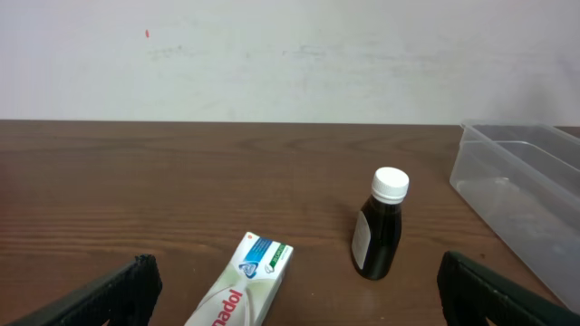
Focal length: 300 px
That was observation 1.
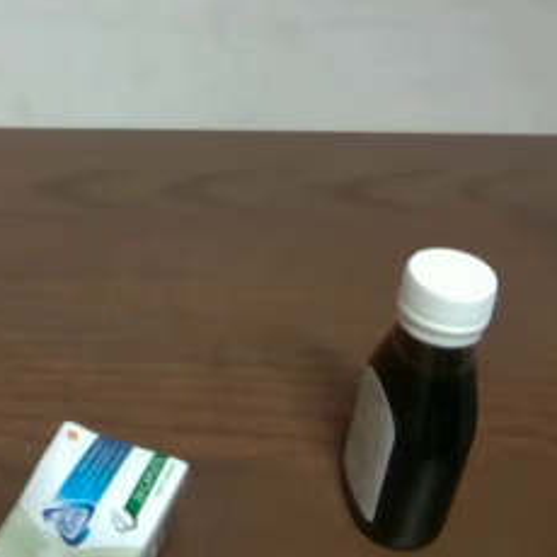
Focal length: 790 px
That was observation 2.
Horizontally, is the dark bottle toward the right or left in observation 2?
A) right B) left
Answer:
A)
